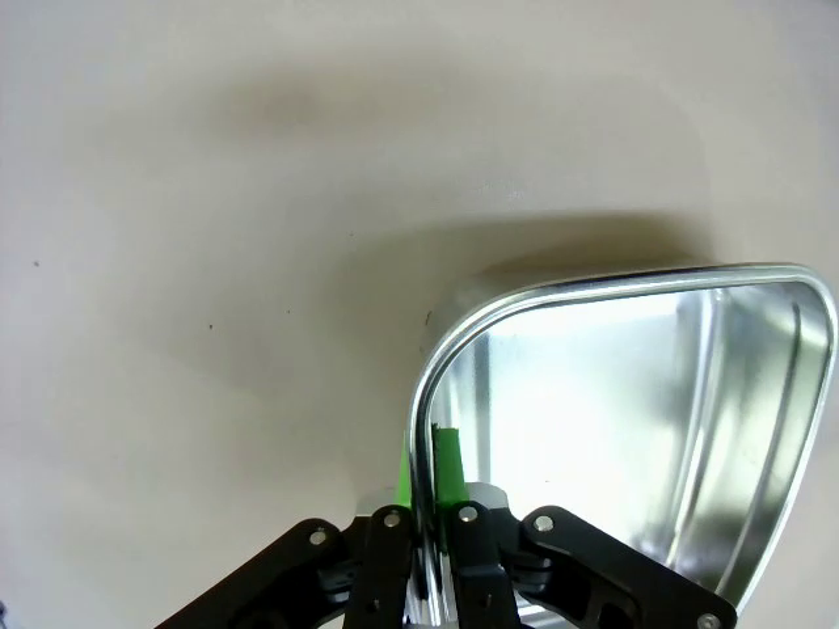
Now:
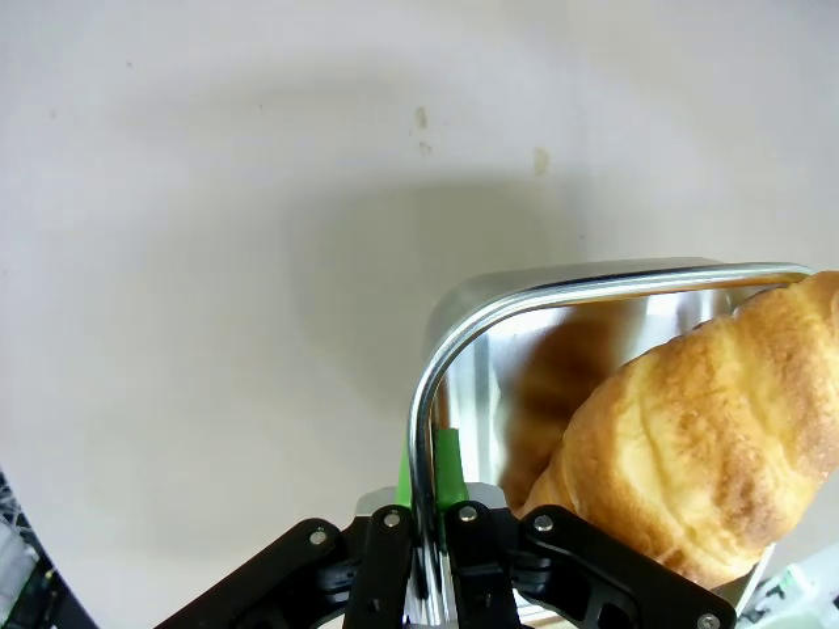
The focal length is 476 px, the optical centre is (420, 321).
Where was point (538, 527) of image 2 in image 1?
on the gripper
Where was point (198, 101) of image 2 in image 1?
[129, 318]
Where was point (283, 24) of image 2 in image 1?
[217, 202]
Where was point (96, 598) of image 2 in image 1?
out of view
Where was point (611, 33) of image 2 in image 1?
[683, 157]
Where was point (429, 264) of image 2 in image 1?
hidden
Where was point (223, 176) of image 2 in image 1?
[182, 411]
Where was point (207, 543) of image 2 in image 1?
out of view
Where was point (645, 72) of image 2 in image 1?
[724, 206]
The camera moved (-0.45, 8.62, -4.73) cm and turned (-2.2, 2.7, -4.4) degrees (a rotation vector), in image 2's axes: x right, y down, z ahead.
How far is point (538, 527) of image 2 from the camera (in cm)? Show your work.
In image 1: it moves with the camera, so can't triangulate
Depth by eye ≈ 9.6 cm
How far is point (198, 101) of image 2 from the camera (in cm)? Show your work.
In image 1: (129, 318)
Lens distortion: too large to triangulate
Depth by eye ≈ 18.5 cm
